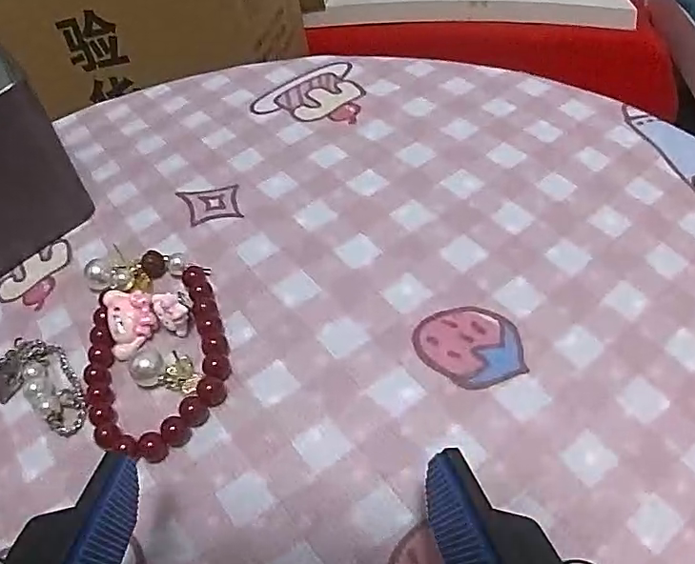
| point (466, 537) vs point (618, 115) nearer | point (466, 537) |
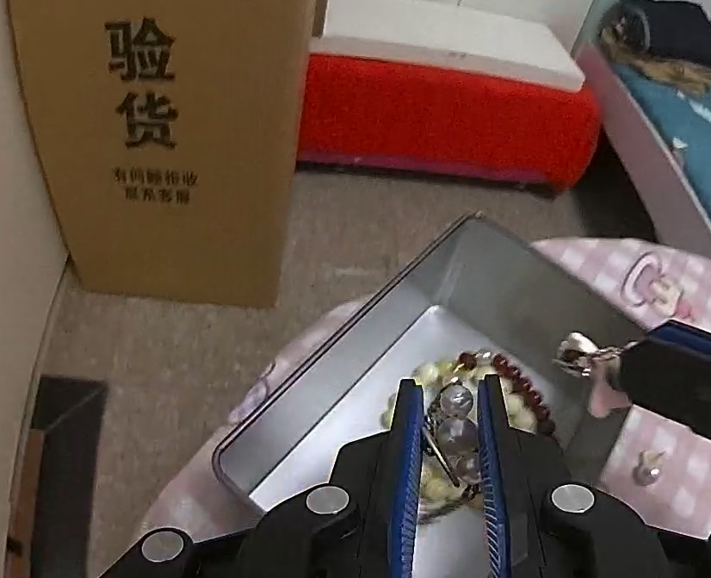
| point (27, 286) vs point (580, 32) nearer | point (27, 286) |
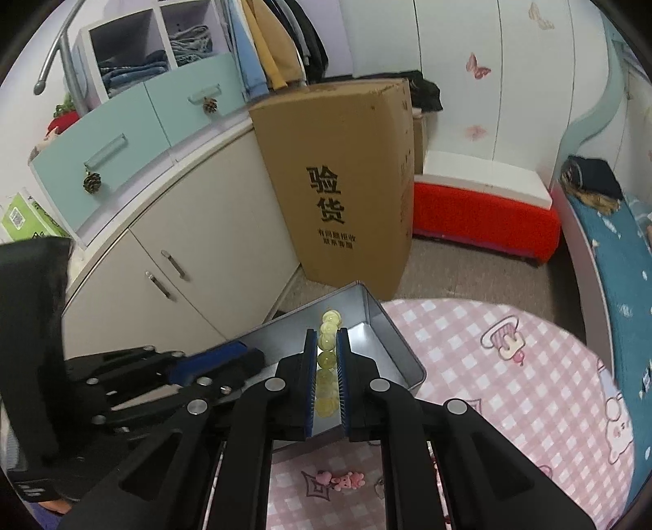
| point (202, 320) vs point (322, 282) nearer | point (202, 320) |
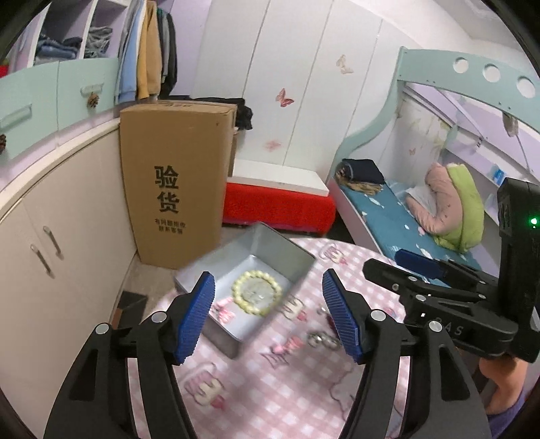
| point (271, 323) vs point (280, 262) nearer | point (271, 323) |
